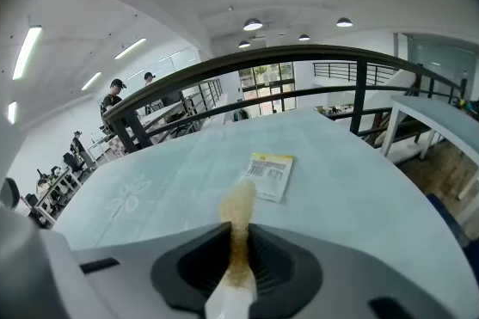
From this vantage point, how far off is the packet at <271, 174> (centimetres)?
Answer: Approx. 22.5 centimetres
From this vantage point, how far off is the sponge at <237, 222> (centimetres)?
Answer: Approx. 10.2 centimetres
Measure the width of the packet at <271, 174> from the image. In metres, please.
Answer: Approx. 0.077 metres
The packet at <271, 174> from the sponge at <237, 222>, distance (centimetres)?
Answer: Approx. 13.7 centimetres
